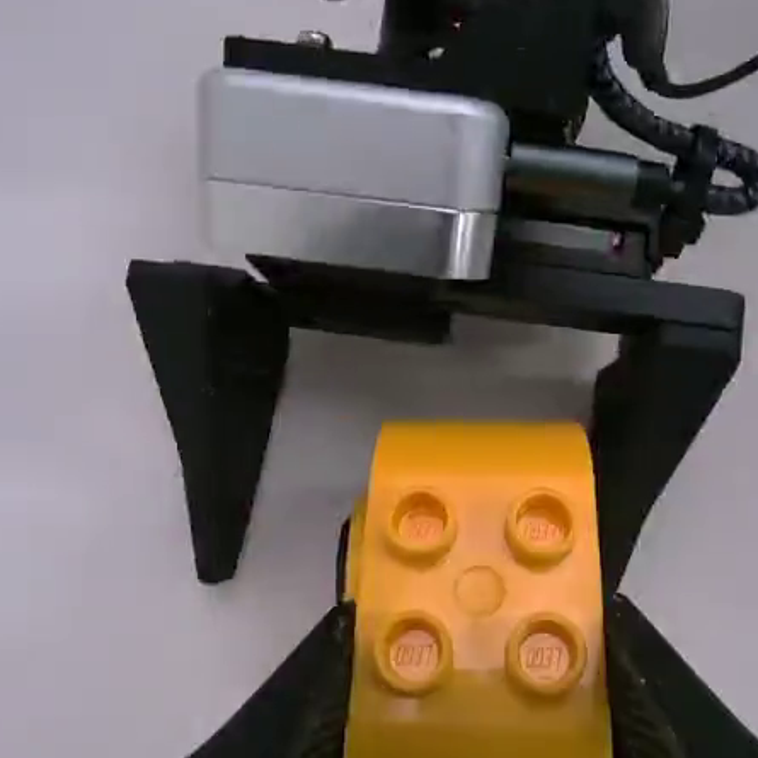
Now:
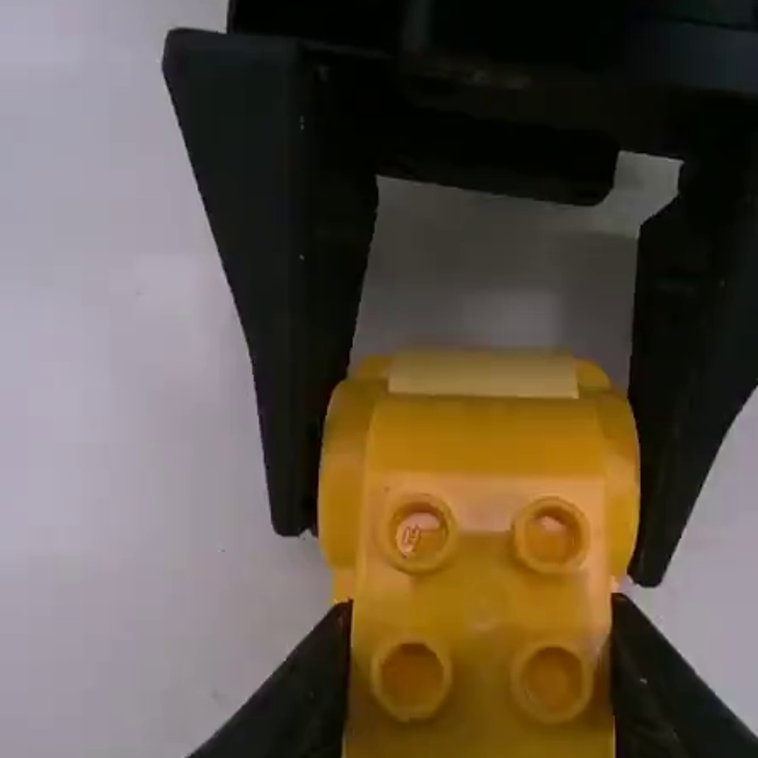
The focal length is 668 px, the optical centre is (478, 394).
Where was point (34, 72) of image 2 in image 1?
[108, 307]
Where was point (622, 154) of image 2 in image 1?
[552, 327]
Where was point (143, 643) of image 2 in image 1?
hidden
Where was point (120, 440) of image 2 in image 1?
[189, 582]
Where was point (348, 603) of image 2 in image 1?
on the gripper
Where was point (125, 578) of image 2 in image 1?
[200, 693]
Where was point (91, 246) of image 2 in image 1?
[158, 433]
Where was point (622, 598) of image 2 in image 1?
on the gripper
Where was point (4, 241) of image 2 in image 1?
[90, 435]
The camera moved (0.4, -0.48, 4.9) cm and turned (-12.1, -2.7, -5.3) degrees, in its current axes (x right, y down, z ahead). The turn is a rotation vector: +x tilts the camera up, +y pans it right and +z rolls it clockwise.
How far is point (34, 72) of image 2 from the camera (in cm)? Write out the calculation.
Same point in image 1: (108, 307)
Lens distortion: small
Without the rotation = (108, 307) rotated by (12.1, 2.7, 5.3) degrees = (145, 127)
Shift in x = 145 - 34 = 111 px
Pixels from centre = 145 - 478 = -333 px
Depth = (focal length * move right - pixels from centre * move ahead) / shift = (668 * 0.4 - (-333) * 4.9) / 111 = (267.2 - (-1631.7)) / 111 = 1898.9 / 111 = 17.1 cm
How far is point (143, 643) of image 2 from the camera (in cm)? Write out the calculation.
Same point in image 1: hidden, so can't triangulate
Depth: about 13.0 cm
